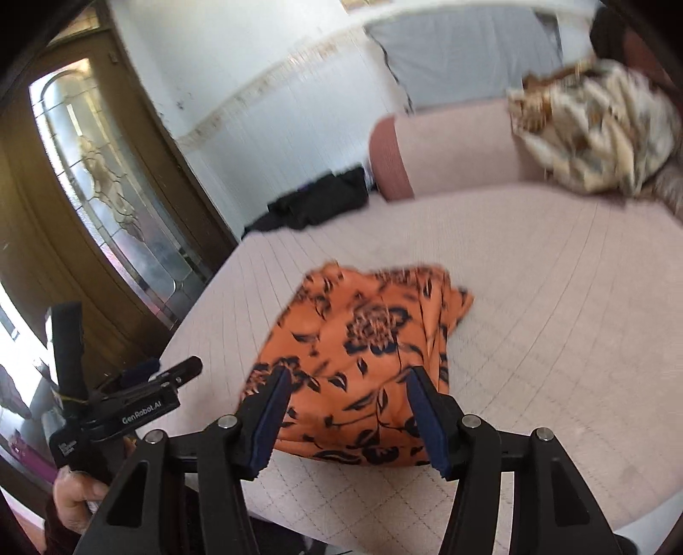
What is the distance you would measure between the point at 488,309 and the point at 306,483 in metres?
0.317

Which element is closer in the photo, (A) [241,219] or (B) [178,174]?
(B) [178,174]

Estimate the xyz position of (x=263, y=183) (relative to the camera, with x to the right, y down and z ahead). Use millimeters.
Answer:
(-388, -546, 1100)

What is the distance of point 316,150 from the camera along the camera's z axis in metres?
0.924

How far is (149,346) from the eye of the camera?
76.0 cm

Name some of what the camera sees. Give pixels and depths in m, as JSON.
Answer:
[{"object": "pale pink quilted bed", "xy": [555, 320], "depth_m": 0.252}]

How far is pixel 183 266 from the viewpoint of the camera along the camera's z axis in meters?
0.943

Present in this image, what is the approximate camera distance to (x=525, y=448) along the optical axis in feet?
0.204

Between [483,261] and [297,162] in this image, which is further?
[297,162]

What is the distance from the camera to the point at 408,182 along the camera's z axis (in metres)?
0.638

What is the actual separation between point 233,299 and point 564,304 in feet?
2.299

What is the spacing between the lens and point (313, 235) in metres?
0.726

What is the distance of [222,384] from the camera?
41.5cm

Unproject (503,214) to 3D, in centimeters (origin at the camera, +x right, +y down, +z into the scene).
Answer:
(33.7, -18.1, 46.4)

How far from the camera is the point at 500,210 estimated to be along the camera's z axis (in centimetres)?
48.1

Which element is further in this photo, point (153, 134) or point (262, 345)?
point (153, 134)

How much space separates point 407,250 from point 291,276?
26.9 centimetres

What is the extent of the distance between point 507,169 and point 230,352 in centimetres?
75.8
